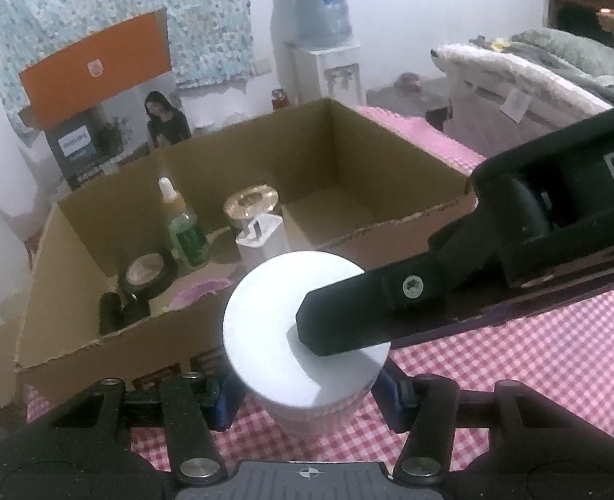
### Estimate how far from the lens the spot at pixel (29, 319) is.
7.0 inches

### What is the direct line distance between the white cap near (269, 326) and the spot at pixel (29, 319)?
7.0 inches

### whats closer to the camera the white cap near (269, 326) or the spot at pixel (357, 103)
the white cap near (269, 326)

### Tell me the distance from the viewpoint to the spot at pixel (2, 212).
36.9 inches

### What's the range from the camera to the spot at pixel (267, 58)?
63.6 inches

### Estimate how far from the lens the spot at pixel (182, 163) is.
12.8 inches

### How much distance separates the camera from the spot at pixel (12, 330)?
27.3 inches

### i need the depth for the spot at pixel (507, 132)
25.3 inches

